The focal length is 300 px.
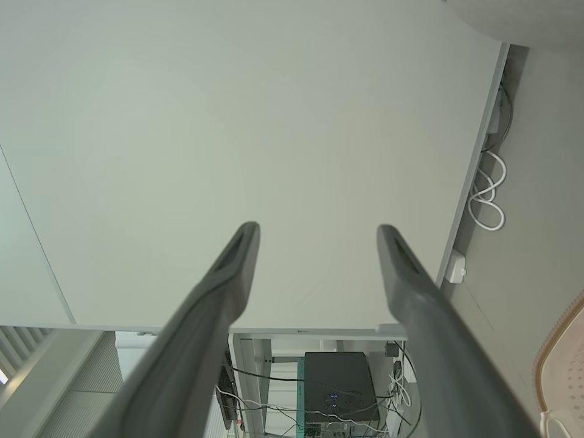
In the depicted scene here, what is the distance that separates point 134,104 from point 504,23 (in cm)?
69.1

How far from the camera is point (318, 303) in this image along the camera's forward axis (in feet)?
3.12

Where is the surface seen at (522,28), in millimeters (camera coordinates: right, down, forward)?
(239, -198, 277)

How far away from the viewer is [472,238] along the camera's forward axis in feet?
2.70

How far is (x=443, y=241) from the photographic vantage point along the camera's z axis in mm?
825

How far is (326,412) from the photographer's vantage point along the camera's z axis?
5.867 ft

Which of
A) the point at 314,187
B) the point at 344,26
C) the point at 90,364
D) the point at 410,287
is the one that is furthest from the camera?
the point at 90,364

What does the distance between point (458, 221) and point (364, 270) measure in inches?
11.85

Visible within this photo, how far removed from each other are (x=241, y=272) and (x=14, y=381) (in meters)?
4.17

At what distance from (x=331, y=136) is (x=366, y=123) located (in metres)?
0.09

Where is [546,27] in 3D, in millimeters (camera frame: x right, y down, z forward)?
(233, -178, 242)

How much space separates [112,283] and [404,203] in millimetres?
876

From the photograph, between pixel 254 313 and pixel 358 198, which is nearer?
pixel 358 198

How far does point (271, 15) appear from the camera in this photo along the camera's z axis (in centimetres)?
58.4

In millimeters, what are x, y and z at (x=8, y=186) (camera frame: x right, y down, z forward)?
(-703, -81, 777)

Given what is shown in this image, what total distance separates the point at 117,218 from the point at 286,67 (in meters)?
0.58

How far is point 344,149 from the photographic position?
27.82 inches

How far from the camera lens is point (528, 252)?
1.976 ft

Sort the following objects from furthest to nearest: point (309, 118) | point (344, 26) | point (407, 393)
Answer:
point (407, 393)
point (309, 118)
point (344, 26)

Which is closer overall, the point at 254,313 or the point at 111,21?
the point at 111,21

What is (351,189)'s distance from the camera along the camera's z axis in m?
0.76

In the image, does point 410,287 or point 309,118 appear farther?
point 309,118

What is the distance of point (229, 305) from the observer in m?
0.08
